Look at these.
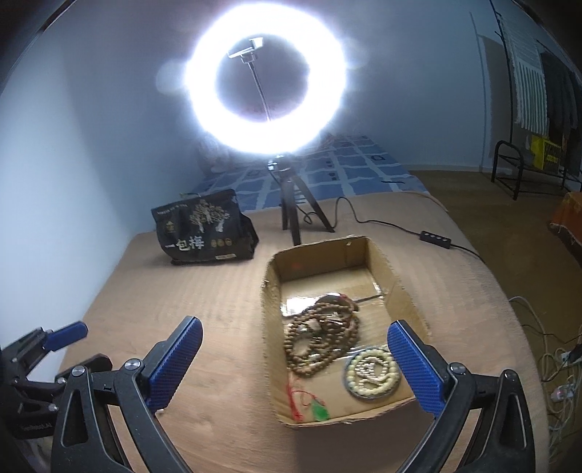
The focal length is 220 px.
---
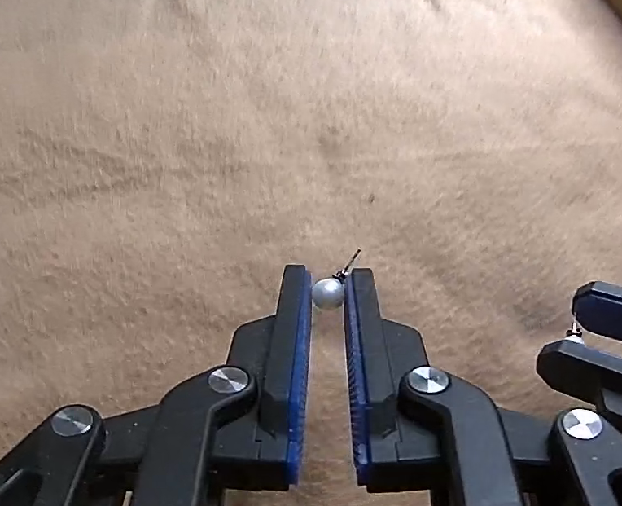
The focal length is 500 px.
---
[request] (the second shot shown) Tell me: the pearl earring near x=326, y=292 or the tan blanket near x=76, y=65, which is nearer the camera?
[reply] The closer one is the pearl earring.
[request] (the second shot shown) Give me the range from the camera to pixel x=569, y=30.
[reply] About 22.8 cm from the camera.
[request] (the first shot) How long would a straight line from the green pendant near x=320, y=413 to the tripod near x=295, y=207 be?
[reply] Straight line: 34.1 cm.
